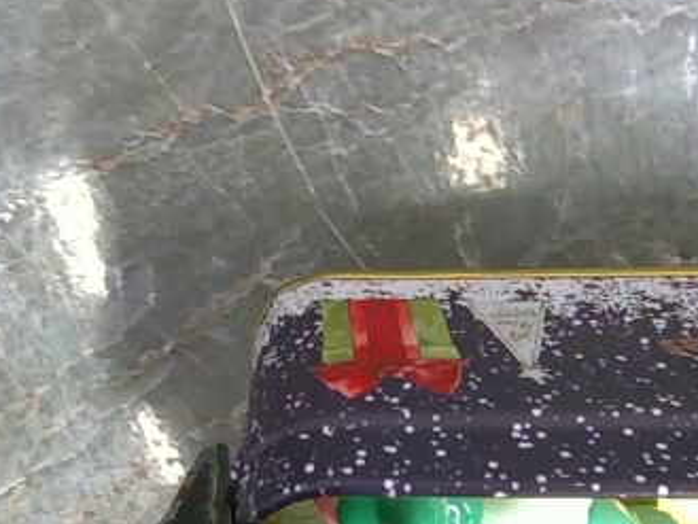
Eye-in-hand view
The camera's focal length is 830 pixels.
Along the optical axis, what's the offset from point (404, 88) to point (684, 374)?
-56 mm

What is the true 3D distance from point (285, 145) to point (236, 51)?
20 mm

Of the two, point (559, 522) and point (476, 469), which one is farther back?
point (559, 522)

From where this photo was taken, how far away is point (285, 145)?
167 mm

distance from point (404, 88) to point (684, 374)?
81 mm

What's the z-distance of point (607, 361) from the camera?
116 mm

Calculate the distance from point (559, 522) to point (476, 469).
60 mm

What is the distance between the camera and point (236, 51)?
161 mm

